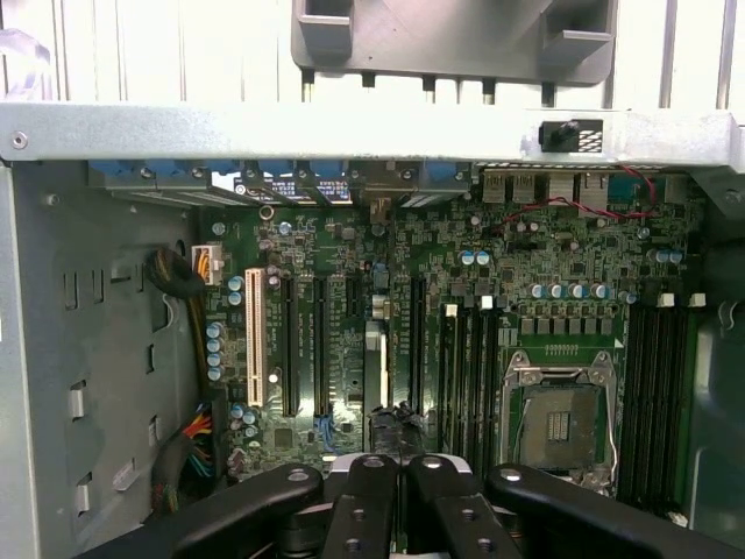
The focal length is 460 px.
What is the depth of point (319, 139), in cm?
13.7
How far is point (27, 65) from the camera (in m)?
0.17
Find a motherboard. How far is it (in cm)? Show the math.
Location: (469, 315)
Opposite edges: (207, 320), (628, 330)
Span in pixels = sqrt((628 - 207)^2 + (330 - 320)^2) = 421 px
True span: about 27.3 cm
Distance from the camera = focal length * true span / span in pixels = 460 * 27.3 / 421 = 29.8 cm
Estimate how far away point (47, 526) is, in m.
0.16
